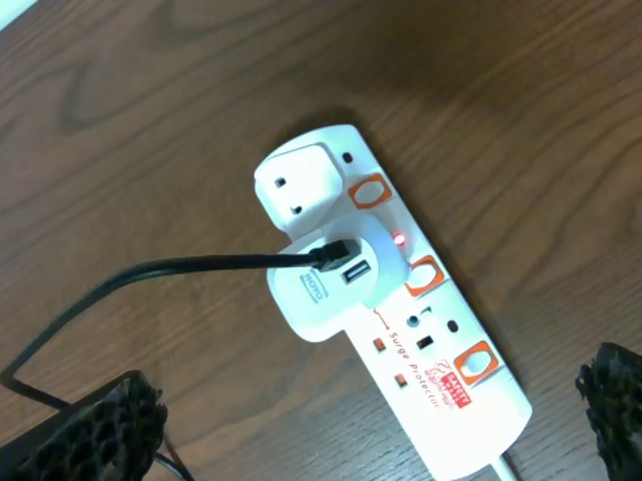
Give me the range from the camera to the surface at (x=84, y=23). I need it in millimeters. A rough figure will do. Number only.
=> 324
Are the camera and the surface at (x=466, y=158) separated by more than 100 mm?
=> yes
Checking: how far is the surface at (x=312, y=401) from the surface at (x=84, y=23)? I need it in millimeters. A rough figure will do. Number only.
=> 310
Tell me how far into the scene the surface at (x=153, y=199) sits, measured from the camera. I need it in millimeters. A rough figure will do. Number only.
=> 306
